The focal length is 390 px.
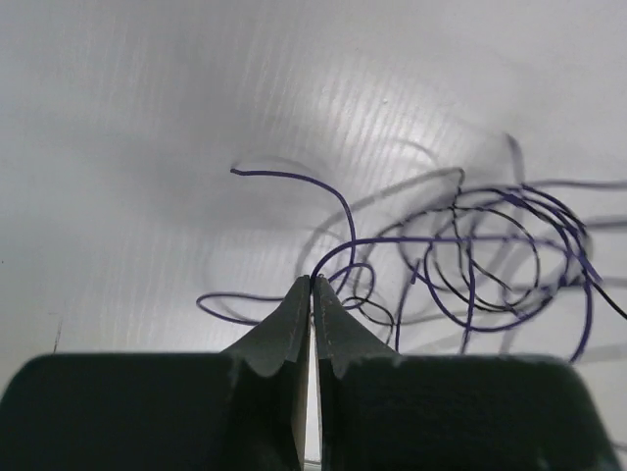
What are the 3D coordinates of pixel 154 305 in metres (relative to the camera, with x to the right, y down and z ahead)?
(-0.075, 0.029, 0.191)

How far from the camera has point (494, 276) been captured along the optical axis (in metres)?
0.199

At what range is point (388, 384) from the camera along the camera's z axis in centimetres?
3.1

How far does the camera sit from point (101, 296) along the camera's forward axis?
0.187 m

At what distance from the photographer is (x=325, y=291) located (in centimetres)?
12.4

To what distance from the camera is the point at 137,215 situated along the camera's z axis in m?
0.172

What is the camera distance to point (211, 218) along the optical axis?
17.5 centimetres

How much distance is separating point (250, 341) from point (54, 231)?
5.32 inches

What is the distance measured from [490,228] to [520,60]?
0.249 ft

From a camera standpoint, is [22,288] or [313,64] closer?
[313,64]

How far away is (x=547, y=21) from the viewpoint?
0.151m

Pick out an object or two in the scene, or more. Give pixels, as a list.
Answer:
- cables (490, 255)
- purple strand (331, 189)

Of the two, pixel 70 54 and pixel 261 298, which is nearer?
pixel 70 54

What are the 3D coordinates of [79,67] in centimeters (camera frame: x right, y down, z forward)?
(-8.6, -6.9, 14.6)

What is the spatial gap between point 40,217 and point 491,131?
0.204 metres

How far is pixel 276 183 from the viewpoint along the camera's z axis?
17.0cm

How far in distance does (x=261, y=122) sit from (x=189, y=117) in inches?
1.15
